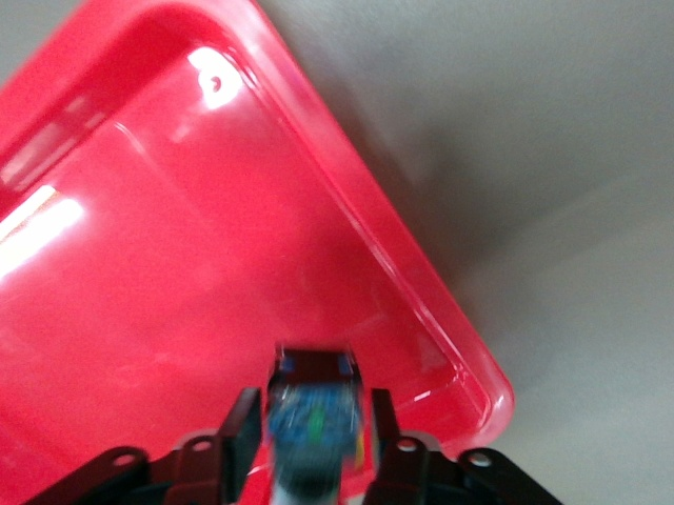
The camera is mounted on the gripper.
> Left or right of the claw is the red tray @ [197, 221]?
Left
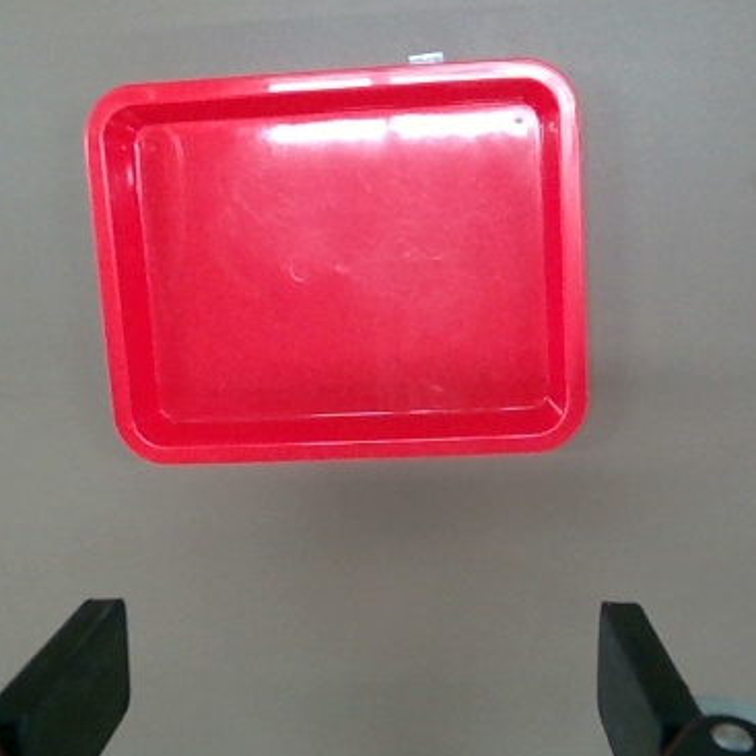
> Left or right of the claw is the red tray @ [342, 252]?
Left
